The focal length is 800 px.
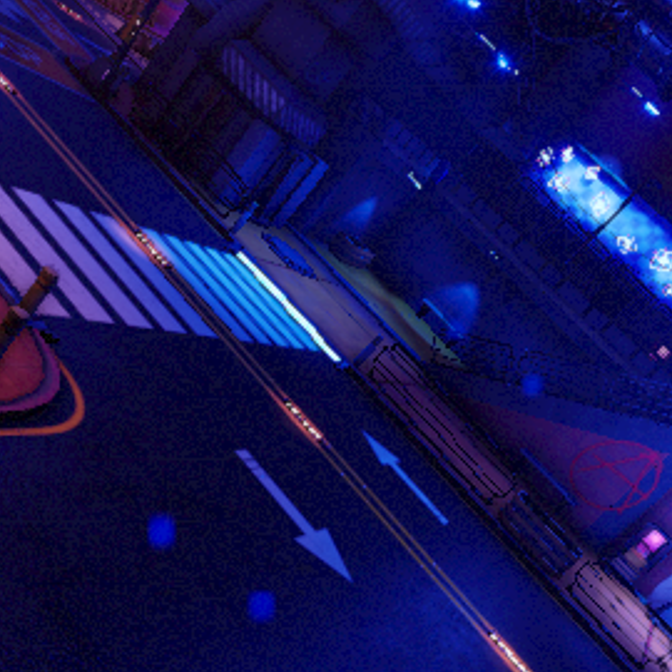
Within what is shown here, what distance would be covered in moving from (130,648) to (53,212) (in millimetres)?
10370

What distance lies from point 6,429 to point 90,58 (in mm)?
23133

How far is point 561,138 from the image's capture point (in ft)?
127

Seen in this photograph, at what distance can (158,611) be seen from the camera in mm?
8813

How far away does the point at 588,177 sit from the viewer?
37.9m

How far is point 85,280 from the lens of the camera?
14.7 metres

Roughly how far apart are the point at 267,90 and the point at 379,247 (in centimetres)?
1121

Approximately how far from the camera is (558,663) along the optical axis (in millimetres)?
15505

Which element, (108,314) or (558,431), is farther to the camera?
(558,431)

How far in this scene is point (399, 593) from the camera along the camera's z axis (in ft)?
43.3

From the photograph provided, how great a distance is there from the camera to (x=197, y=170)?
25628mm

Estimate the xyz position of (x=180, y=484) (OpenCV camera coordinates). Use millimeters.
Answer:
(-2210, 2172, 11323)

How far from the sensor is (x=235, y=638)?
9312mm

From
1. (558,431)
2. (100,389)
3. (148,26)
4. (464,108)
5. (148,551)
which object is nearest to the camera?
(148,551)

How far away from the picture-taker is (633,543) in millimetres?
23415

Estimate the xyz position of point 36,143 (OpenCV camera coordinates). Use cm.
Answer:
(-657, -409, 1872)

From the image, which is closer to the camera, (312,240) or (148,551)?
(148,551)

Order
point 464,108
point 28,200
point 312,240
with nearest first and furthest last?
point 28,200
point 312,240
point 464,108

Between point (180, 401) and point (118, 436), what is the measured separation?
2.23m

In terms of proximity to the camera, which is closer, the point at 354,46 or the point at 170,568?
the point at 170,568

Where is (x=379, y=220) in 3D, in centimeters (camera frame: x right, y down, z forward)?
(187, -454, 3384)

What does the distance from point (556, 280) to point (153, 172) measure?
53.7 feet

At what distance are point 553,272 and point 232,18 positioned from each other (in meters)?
14.9
